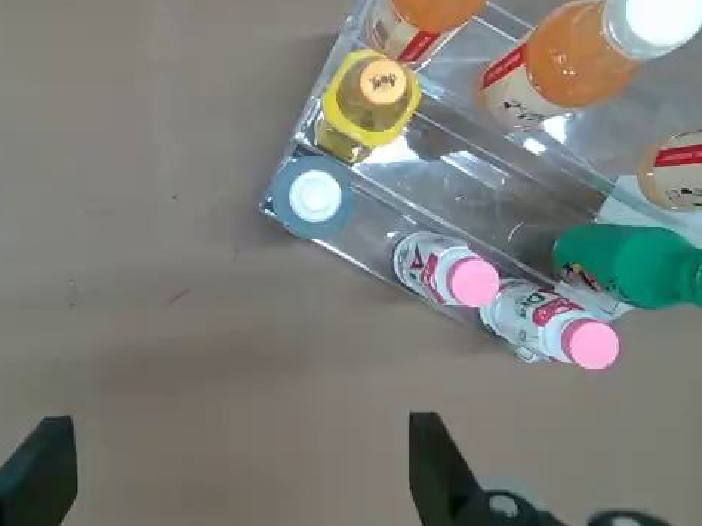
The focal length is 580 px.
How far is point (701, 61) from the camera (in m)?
0.633
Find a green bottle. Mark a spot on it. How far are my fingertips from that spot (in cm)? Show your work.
Where the fingertips would meet: at (247, 418), depth ≈ 15.6 cm
Green bottle: at (650, 267), depth ≈ 42.0 cm
Forward = object depth - fingertip depth = 42.0 - 15.6 = 26.4 cm
Right of the fingertips ≈ 28.3 cm
Down from the fingertips ≈ -1.8 cm
Distance = sqrt(forward^2 + right^2 + down^2) = sqrt(26.4^2 + 28.3^2 + (-1.8)^2) = 38.7 cm
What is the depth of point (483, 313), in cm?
63.7
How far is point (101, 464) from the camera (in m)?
0.664
